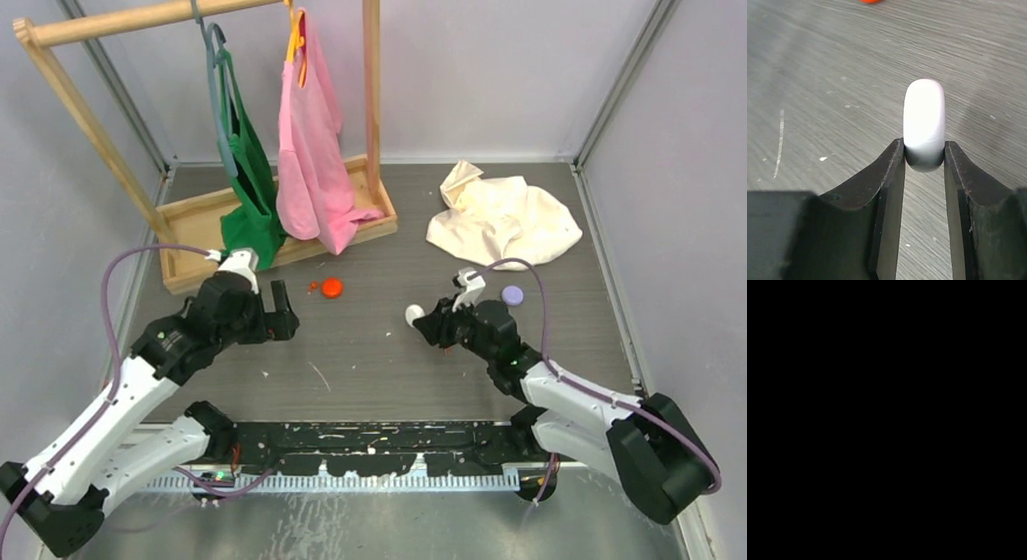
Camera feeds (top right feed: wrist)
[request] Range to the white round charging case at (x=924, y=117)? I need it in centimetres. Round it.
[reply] 13 centimetres.
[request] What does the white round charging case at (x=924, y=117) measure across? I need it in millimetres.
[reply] 20 millimetres.
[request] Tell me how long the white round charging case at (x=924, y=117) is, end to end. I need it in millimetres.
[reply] 46 millimetres.
